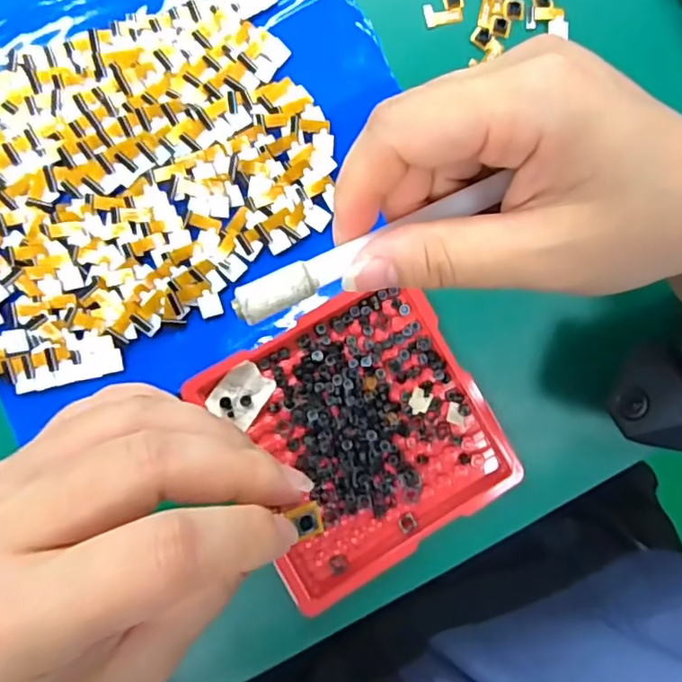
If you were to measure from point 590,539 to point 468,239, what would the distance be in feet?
0.914

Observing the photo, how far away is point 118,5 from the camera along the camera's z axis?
0.750ft

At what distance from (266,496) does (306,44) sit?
17.9 centimetres

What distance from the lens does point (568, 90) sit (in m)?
0.126

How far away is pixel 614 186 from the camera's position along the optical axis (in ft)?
0.434

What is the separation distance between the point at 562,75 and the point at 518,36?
0.423 ft

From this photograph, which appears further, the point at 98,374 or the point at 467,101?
the point at 98,374

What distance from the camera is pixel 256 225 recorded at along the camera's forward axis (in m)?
0.235

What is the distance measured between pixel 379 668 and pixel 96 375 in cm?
18.6

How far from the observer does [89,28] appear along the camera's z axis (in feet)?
0.753

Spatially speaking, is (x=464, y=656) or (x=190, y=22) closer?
(x=190, y=22)

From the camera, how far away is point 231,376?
236mm

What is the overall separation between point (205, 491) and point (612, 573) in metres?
0.233

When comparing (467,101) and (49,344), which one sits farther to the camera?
(49,344)

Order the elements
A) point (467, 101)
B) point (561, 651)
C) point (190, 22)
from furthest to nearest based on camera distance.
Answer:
point (561, 651), point (190, 22), point (467, 101)

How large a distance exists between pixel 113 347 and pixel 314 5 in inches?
6.33

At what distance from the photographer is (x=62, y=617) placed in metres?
0.128

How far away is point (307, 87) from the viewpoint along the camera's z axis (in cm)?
23.2

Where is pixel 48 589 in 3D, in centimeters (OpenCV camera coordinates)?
(-5.9, 4.9, 13.1)

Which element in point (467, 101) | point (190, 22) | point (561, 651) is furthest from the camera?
point (561, 651)

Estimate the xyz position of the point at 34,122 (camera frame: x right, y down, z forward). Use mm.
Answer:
(-120, -87, 232)

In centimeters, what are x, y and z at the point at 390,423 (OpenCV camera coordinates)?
(2.1, 3.2, 23.7)

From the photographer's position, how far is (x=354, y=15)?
0.232 metres
